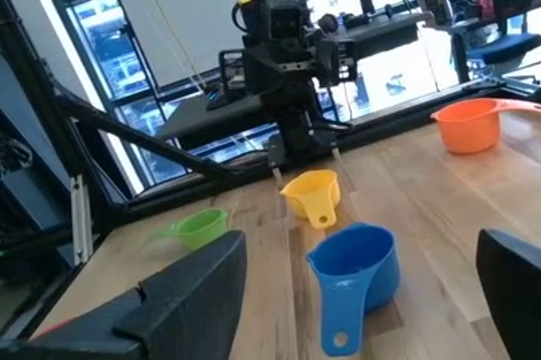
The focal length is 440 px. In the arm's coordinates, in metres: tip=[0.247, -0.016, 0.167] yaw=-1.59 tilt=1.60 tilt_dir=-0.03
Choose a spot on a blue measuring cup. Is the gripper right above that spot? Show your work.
Blue measuring cup: pixel (353, 258)
Where the gripper would land: below the image
Gap right in the image ≈ -0.028 m
Gap up in the image ≈ 0.268 m
Image right, in the arm's axes = (cos(yaw), sin(yaw)) = (cos(-1.59), sin(-1.59)) = (-0.019, -1.000)
Image up, in the arm's axes = (-sin(yaw), cos(yaw)) = (1.000, -0.019)
Move = gap right × image right + gap up × image up = -0.028 × (-0.019, -1.000) + 0.268 × (1.000, -0.019) = (0.269, 0.023) m
Goal = tip + move = (0.247, -0.016) + (0.269, 0.023) = (0.516, 0.007) m
Distance to move = √(0.269² + 0.023²) = 0.270 m
Lined up (within 0.02 m)? 0.270 ≥ 0.02, so no
